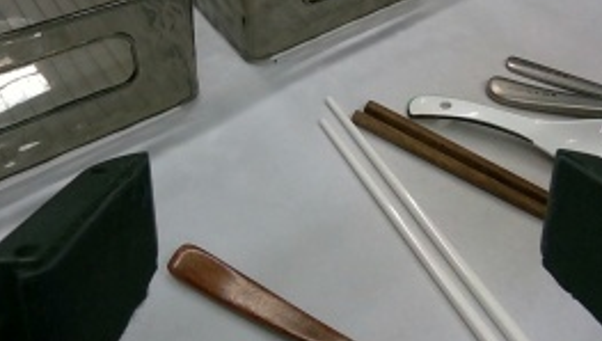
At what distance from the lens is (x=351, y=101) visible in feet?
0.93

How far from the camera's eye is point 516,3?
35.3 centimetres

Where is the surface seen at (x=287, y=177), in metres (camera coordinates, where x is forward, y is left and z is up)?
(0.250, 0.007, -0.003)

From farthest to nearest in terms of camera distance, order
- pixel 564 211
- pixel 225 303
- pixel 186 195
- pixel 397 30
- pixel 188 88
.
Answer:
pixel 397 30, pixel 188 88, pixel 186 195, pixel 225 303, pixel 564 211

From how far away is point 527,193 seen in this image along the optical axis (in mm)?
251

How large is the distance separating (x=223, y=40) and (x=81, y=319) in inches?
10.02

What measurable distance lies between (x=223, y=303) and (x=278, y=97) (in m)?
0.12

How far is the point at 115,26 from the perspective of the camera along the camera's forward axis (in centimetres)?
20.8

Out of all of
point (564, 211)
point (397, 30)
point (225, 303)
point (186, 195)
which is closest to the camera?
point (564, 211)

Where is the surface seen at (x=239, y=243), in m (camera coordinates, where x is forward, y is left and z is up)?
(0.228, 0.028, -0.033)

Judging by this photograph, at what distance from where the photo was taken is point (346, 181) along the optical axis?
0.25 meters

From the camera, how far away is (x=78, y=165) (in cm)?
24.4

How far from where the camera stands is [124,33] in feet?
0.70

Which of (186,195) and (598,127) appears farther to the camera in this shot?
(598,127)

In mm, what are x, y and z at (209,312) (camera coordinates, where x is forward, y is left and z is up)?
(209, 38, -58)

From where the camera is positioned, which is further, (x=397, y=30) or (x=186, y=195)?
(x=397, y=30)

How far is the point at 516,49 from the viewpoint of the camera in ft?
1.06

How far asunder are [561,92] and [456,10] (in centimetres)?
9.4

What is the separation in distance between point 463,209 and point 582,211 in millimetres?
166

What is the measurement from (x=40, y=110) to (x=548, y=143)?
0.884ft

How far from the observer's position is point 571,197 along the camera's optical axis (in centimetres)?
8.7

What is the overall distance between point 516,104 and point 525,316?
0.13 meters

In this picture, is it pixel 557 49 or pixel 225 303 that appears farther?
pixel 557 49
